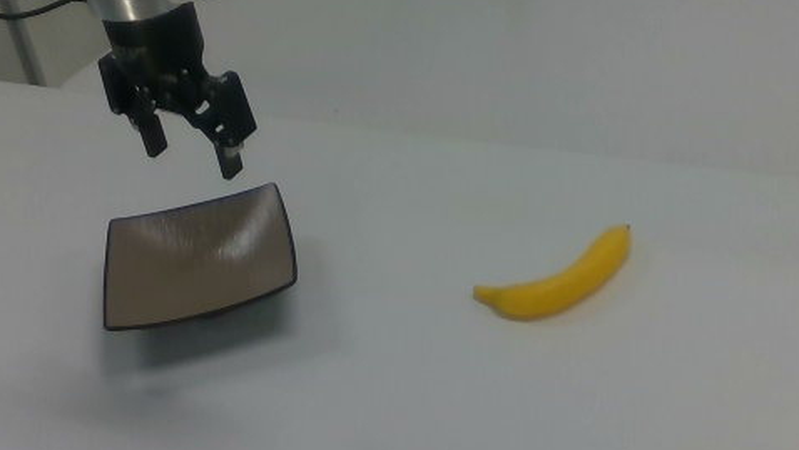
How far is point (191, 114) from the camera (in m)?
0.86
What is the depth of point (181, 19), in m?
0.82
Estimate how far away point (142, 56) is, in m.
0.82
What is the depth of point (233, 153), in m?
0.89
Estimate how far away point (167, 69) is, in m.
0.83
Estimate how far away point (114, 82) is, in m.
0.91
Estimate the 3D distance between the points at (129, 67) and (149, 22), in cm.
4.4
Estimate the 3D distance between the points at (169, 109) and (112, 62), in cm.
6.8
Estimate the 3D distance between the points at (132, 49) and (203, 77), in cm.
6.4
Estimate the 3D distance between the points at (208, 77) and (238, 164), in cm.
8.9
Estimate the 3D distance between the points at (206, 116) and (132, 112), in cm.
8.9
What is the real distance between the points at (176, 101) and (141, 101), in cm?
4.9
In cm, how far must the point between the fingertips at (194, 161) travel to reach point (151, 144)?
4.6
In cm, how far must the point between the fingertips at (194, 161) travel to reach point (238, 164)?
5.6
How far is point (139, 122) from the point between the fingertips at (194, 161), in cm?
6.1
